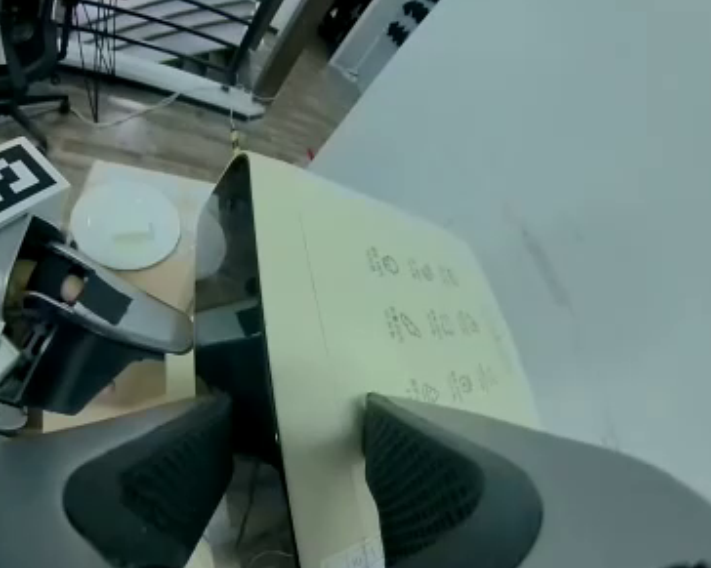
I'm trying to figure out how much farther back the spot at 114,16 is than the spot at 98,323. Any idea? approx. 819mm
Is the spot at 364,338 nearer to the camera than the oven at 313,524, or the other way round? the oven at 313,524
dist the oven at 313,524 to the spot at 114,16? approx. 2274mm
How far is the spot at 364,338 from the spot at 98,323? approx. 139mm
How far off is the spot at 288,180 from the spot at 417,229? approx. 100mm
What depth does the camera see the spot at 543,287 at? approx. 441mm
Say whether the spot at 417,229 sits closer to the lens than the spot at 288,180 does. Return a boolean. false
